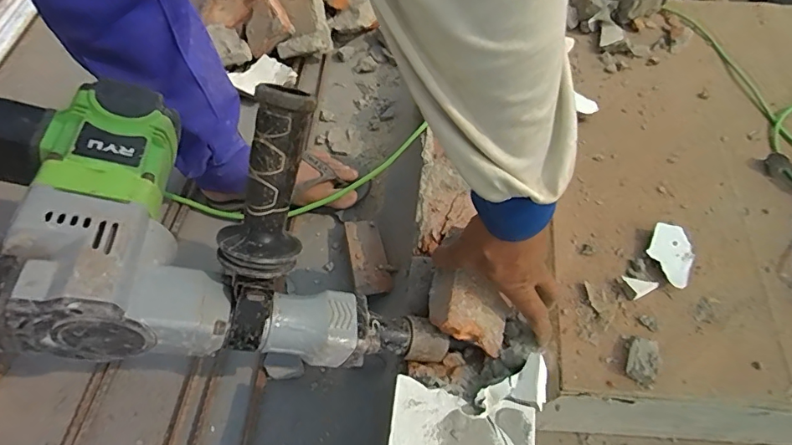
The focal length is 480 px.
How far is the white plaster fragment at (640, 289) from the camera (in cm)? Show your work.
Edge pixels: (621, 277), (659, 285)
Actual size ≈ 6.2 cm
Apparent size = √((659 - 621)² + (285 - 277)²) = 39 px
Depth = focal length × actual size / apparent size = 480 × 6.2 / 39 = 76.3 cm
